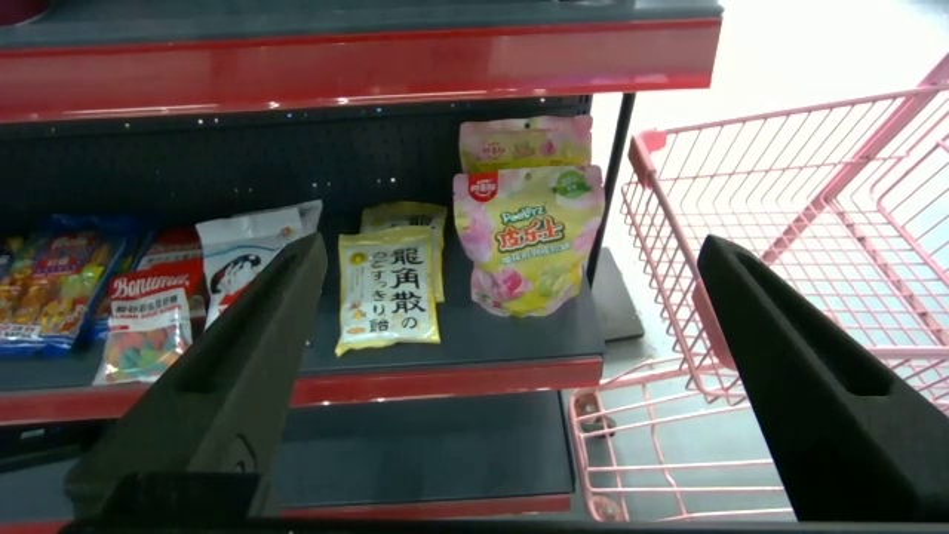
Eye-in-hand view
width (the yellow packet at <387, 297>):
11.8 centimetres
